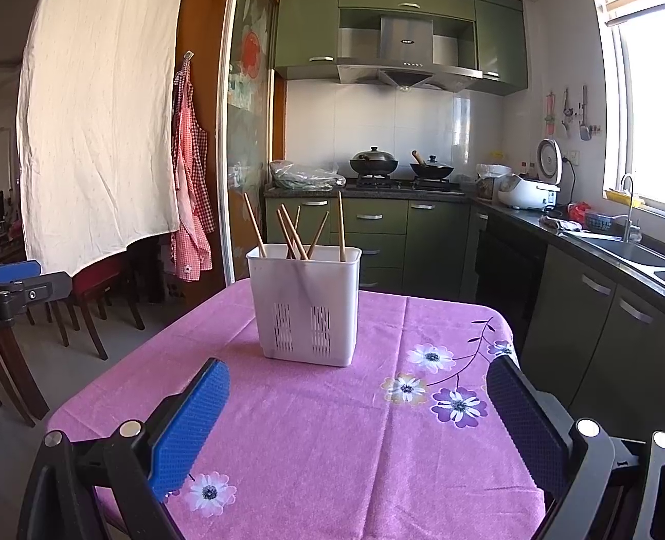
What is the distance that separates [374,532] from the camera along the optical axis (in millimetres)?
200

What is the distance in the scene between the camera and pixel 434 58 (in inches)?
76.87

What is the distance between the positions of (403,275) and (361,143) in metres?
1.031

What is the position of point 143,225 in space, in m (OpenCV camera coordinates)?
(-0.844, -0.199, 1.225)

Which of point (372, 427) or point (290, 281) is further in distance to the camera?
point (290, 281)

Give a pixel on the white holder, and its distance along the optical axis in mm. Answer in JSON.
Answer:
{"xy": [305, 309], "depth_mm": 406}

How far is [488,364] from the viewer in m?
0.417

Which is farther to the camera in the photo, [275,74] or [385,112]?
[385,112]

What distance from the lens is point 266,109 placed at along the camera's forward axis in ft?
6.105

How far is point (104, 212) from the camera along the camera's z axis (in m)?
0.922

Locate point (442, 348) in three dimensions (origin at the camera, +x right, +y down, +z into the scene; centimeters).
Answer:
(17.2, 12.3, 46.6)

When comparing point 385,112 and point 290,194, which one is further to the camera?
point 385,112

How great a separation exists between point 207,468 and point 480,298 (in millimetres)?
1634

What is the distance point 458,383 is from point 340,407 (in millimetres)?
163

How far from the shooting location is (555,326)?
2.934ft

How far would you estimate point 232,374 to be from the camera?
41.3 centimetres

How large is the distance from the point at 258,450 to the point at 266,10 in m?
2.188

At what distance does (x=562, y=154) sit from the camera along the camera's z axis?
57.21 inches
